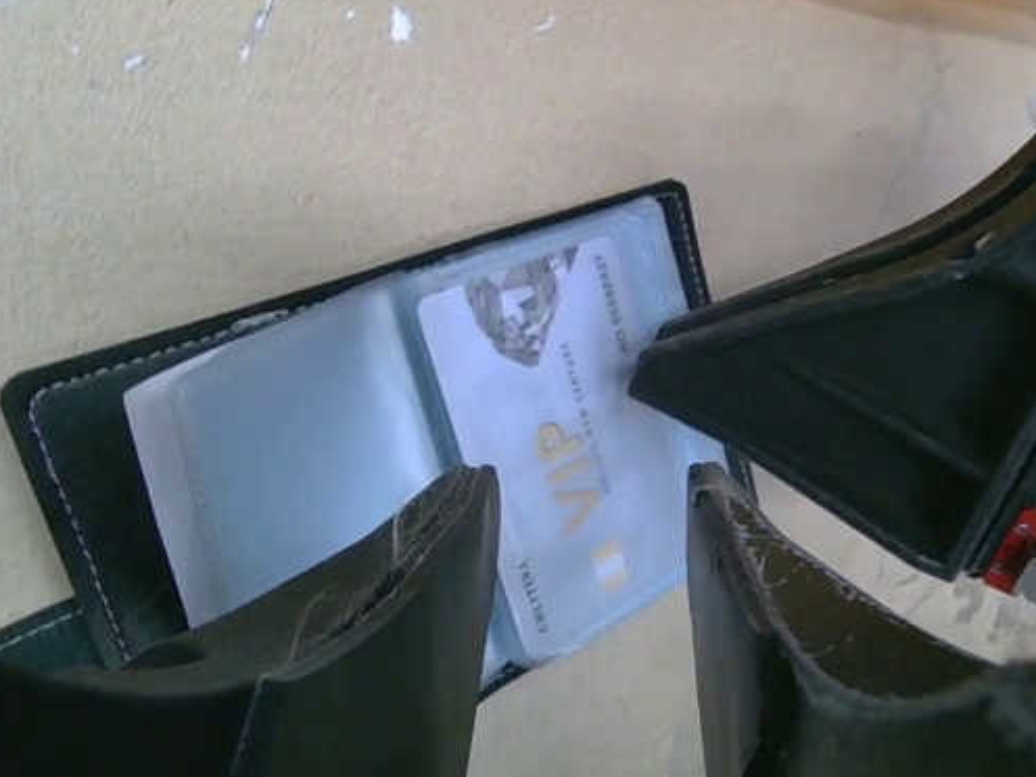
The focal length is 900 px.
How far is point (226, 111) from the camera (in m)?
0.172
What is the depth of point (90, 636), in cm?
16.1
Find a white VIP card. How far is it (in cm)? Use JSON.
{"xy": [539, 333], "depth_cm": 20.4}
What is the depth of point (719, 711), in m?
0.095
